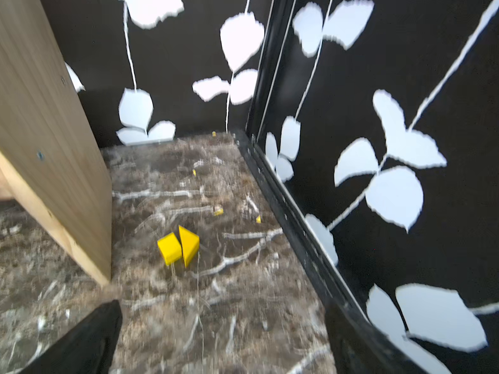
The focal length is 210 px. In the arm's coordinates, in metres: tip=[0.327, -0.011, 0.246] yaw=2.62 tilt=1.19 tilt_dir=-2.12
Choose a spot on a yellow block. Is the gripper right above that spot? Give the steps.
Yellow block: pixel (169, 246)
Going straight down, the gripper lands at: (209, 363)
Gap right in the picture: about -0.070 m
Gap up in the picture: about 0.133 m
Picture right, in the arm's axes = (cos(yaw), sin(yaw)) = (cos(2.62), sin(2.62)) = (-0.867, 0.498)
Picture up, in the arm's axes = (-sin(yaw), cos(yaw)) = (-0.498, -0.867)
Move = gap right * picture right + gap up * picture up = -0.070 * (-0.867, 0.498) + 0.133 * (-0.498, -0.867) = (-0.006, -0.150) m
New position = tip + move = (0.327, -0.011) + (-0.006, -0.150) = (0.321, -0.161) m
Length of the move = sqrt((-0.006)^2 + (-0.150)^2) = 0.150 m
Lined up (within 0.02 m)? 0.150 >= 0.02, so no
